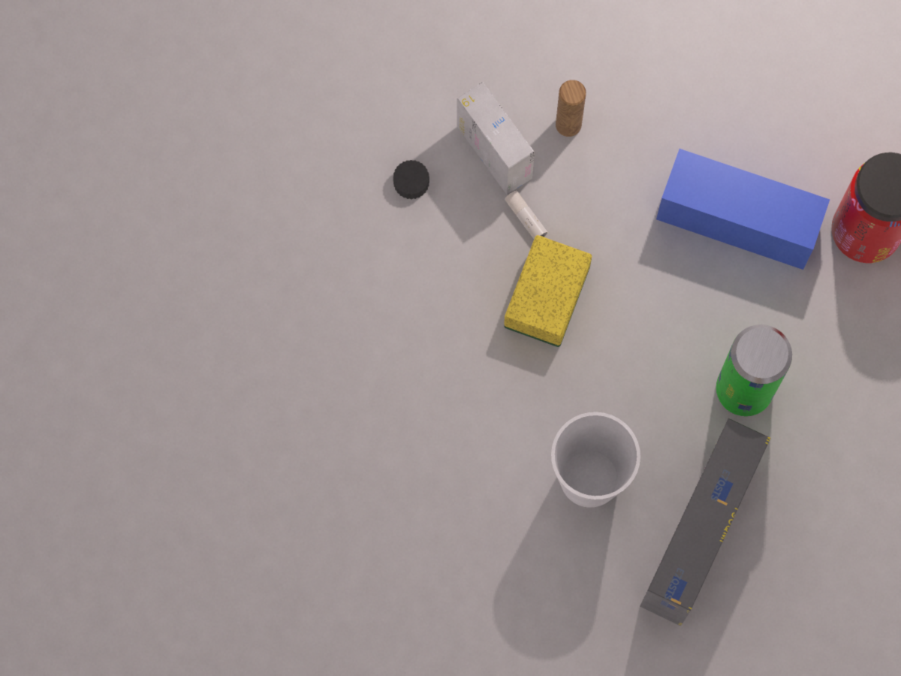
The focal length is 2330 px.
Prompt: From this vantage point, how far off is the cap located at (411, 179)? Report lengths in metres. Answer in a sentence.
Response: The depth of the cap located at (411, 179) is 2.18 m.

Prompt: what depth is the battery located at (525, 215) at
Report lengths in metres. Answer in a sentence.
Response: In camera coordinates, the battery located at (525, 215) has a depth of 2.17 m.

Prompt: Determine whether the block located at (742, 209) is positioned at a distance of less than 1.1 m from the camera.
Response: No

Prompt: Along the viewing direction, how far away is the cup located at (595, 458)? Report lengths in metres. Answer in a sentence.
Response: The range from the camera to the cup located at (595, 458) is 2.12 m.

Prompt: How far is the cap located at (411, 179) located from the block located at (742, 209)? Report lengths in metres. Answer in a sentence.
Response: The actual distance between the cap located at (411, 179) and the block located at (742, 209) is close to 0.31 m.

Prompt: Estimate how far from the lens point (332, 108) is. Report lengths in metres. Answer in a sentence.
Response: Relative to the camera, point (332, 108) sits at a depth of 2.22 m.

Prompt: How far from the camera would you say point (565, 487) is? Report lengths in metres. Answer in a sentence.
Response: Point (565, 487) sits 2.02 m from the camera.

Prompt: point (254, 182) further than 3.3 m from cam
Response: No

